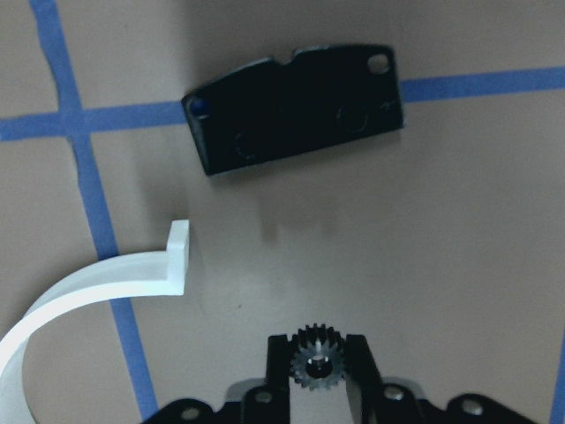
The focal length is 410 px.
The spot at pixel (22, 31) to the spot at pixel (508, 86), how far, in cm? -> 20.5 cm
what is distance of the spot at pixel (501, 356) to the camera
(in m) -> 0.236 m
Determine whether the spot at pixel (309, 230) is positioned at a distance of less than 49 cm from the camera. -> Yes
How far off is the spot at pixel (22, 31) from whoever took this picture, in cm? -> 15.8 cm
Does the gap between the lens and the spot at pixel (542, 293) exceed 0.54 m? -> No
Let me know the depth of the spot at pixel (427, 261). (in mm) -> 210 mm
